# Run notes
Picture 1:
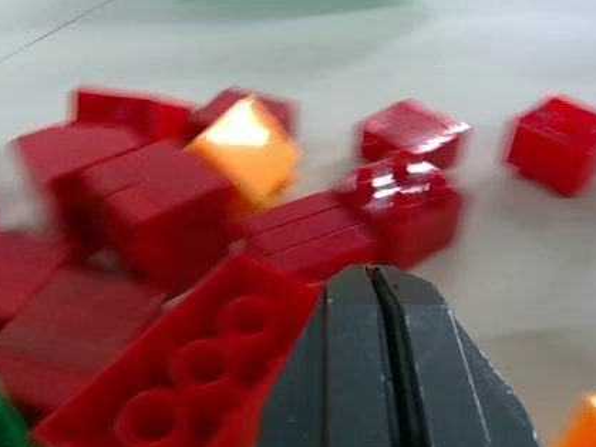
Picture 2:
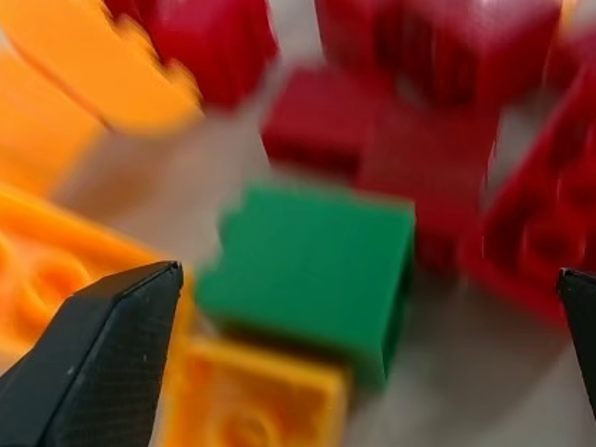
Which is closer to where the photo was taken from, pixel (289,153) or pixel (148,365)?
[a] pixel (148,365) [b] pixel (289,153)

[a]

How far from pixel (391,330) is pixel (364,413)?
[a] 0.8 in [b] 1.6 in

[a]

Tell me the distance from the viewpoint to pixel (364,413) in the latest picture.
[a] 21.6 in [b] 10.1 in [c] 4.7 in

[c]

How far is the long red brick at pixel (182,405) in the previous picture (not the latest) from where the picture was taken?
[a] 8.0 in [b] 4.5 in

[b]

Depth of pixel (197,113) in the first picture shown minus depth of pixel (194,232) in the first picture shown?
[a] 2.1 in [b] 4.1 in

[a]

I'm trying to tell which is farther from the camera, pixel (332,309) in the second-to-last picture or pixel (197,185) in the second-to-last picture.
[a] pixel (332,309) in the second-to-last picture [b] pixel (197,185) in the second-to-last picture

[b]

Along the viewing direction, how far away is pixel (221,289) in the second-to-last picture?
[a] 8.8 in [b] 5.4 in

[b]

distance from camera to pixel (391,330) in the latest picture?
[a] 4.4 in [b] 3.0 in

[a]

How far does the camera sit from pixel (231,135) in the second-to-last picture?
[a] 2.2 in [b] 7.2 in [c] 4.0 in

[b]

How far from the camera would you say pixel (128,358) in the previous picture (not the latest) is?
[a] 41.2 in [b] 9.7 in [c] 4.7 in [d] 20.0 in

[c]

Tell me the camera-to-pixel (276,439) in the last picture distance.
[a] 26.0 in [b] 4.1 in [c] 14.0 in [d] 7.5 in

[b]

